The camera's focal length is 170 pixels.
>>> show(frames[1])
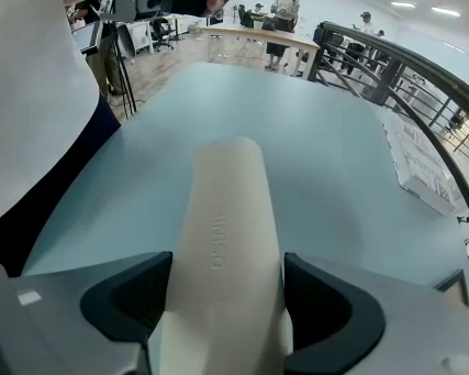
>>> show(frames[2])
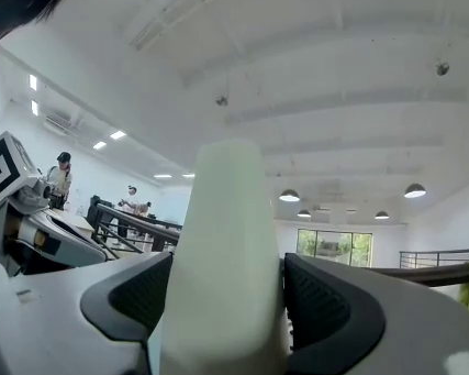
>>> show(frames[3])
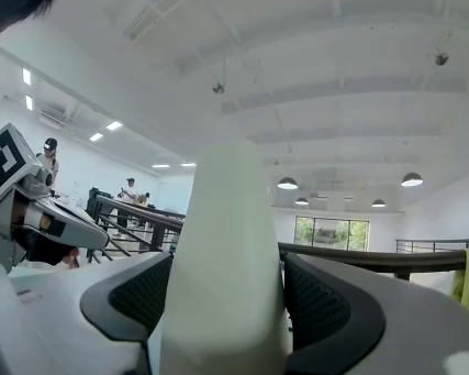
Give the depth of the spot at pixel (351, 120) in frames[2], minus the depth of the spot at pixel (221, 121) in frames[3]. -1.015 metres
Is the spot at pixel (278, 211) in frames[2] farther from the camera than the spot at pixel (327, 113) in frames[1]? yep
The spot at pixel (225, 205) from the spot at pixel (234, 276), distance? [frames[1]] 0.039 metres
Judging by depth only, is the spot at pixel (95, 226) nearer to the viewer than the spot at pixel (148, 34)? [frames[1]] yep
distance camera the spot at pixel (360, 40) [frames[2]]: 1.499 metres
